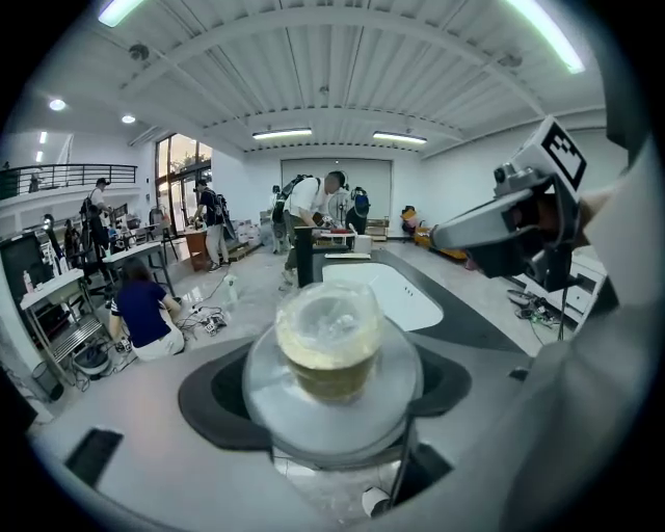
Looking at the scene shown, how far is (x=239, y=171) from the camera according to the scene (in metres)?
3.888

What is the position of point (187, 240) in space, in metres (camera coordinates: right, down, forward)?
(-2.518, -0.372, 2.170)

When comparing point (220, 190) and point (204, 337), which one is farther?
point (220, 190)

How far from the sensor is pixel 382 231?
4.831m

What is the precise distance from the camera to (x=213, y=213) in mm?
2238

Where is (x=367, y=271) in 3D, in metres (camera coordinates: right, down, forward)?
(0.151, 0.042, 0.638)

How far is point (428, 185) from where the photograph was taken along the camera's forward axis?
397.4 cm

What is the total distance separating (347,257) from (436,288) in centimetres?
39.6

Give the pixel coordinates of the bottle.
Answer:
(330, 352)

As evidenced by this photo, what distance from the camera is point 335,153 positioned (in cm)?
405.0

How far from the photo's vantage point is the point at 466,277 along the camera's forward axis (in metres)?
2.116

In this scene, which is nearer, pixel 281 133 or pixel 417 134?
pixel 281 133

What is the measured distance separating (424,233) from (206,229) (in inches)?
207.76

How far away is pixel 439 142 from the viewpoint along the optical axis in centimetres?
300.3

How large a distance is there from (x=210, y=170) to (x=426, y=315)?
20.515ft

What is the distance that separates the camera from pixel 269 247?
12.827ft

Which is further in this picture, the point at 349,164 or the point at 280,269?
the point at 349,164

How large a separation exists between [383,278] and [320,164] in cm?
468.8
